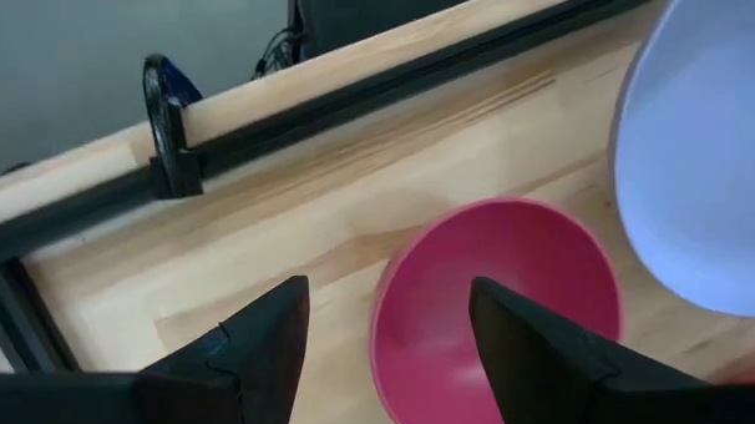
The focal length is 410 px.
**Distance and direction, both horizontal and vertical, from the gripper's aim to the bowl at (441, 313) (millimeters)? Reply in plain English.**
The move is 47 millimetres right and 97 millimetres down.

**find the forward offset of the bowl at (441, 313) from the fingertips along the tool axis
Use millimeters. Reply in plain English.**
Around 148 millimetres to go.

